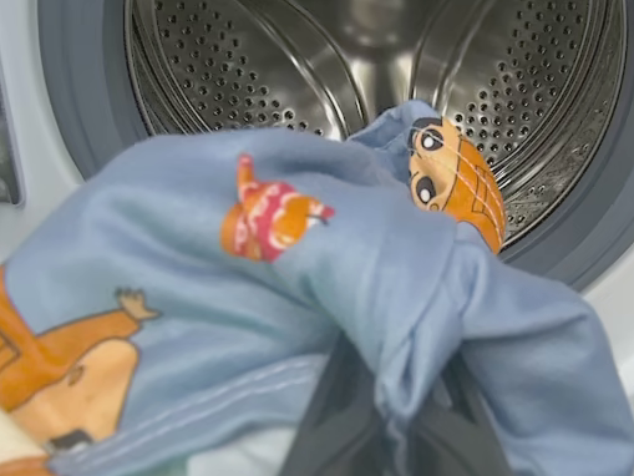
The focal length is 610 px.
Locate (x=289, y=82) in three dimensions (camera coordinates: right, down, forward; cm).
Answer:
(-2.7, -15.1, 61.3)

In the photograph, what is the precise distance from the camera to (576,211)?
34.7 centimetres

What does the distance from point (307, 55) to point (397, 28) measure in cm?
9.2

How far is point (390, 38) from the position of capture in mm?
587

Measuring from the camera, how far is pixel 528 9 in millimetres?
563

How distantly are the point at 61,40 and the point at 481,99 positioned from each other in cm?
43.2

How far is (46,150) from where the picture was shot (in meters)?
0.319

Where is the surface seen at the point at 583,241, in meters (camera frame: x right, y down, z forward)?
(0.152, 0.003, 0.337)

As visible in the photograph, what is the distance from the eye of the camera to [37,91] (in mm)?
304

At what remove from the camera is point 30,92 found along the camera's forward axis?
0.304 m

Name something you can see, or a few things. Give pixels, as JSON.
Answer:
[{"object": "clothes", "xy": [265, 297]}]

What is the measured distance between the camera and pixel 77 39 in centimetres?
28.9

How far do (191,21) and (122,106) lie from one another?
0.997ft

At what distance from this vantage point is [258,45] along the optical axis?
0.596m
